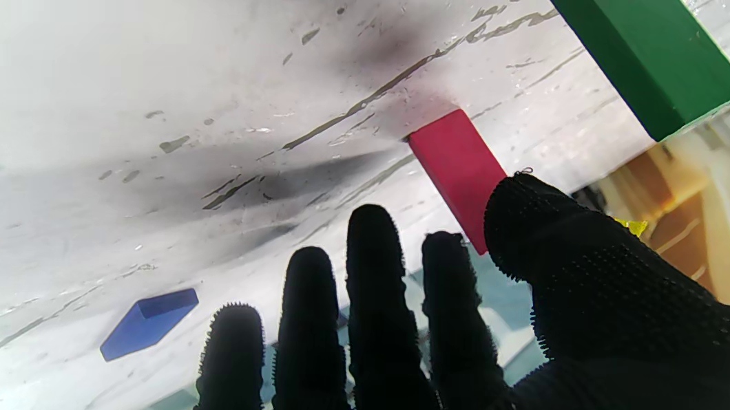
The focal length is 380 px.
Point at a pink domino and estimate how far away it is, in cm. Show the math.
Pixel: (457, 173)
Endpoints: (442, 197), (498, 161)
Size in the image = √((498 − 442)² + (197 − 161)²) = 67 px
Real size ≈ 2.0 cm
Depth = focal length × real size / size in the image = 380 × 2.0 / 67 = 11.3 cm
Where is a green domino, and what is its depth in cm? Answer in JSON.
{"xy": [649, 62], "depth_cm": 6.3}
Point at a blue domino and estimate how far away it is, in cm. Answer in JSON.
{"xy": [149, 324], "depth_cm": 12.8}
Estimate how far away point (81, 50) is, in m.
0.043
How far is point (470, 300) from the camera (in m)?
0.122
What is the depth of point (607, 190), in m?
1.218
